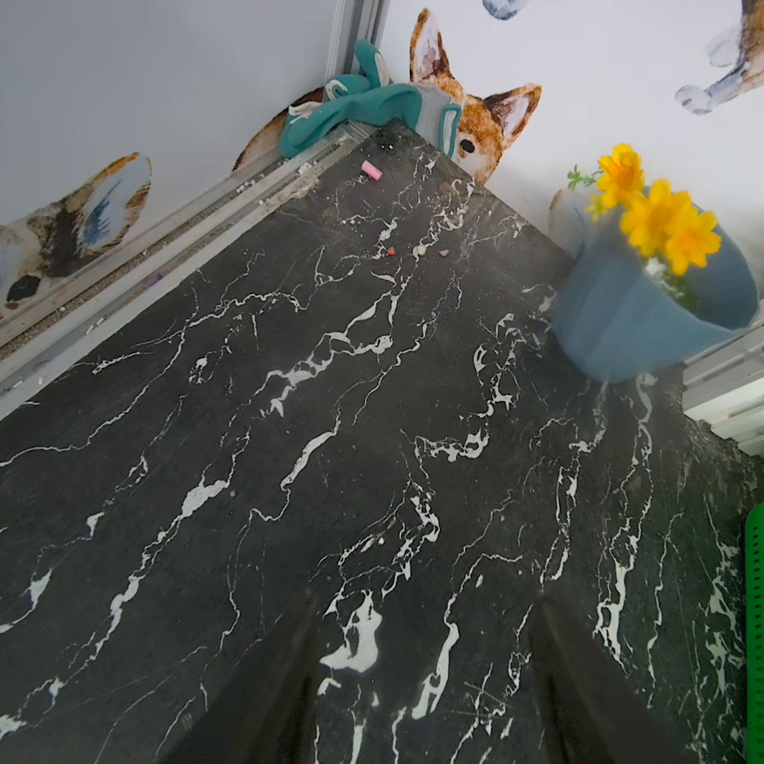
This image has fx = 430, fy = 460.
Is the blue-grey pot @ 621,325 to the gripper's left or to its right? right
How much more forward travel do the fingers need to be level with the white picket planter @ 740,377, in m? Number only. 0.288
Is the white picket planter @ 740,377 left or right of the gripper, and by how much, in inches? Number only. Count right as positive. 11.2
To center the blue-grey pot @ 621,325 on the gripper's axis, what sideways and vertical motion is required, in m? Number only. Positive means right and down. [0.152, 0.035]
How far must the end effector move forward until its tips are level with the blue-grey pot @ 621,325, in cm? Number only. 26.2
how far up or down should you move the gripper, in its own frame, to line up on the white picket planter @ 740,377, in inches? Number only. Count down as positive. 3.7
